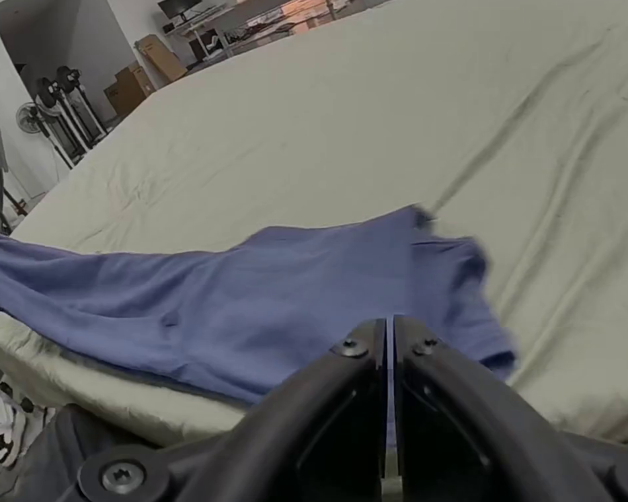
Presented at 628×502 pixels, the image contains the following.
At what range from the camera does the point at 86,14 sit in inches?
178.22

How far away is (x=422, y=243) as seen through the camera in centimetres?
27.2

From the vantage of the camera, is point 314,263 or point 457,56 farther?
point 457,56

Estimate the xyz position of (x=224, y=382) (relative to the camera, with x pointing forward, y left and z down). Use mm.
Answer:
(284, 71, 104)

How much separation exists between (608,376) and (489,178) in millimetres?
194

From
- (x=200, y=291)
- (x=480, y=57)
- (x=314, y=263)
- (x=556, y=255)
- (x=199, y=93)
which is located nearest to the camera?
(x=556, y=255)

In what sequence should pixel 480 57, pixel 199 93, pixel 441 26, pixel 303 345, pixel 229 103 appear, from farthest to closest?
1. pixel 199 93
2. pixel 229 103
3. pixel 441 26
4. pixel 480 57
5. pixel 303 345

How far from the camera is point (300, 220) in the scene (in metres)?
0.377

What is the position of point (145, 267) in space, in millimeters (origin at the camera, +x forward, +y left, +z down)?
(430, 200, 28)

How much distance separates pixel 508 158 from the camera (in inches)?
11.59

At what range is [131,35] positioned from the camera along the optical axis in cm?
481.7

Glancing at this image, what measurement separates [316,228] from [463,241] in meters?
0.142

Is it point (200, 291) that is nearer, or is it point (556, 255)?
point (556, 255)

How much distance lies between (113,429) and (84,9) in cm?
658.5

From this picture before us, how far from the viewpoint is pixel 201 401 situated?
288mm

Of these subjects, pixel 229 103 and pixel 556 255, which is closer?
pixel 556 255

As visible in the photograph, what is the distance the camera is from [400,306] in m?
0.243

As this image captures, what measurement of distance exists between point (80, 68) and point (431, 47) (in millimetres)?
6872

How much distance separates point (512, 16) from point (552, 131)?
0.380 meters

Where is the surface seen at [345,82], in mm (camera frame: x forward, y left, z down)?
(578, -46, -277)

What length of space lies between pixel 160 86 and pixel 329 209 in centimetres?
608.7

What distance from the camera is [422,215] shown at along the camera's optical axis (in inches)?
11.71

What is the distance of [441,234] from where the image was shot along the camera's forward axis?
281mm
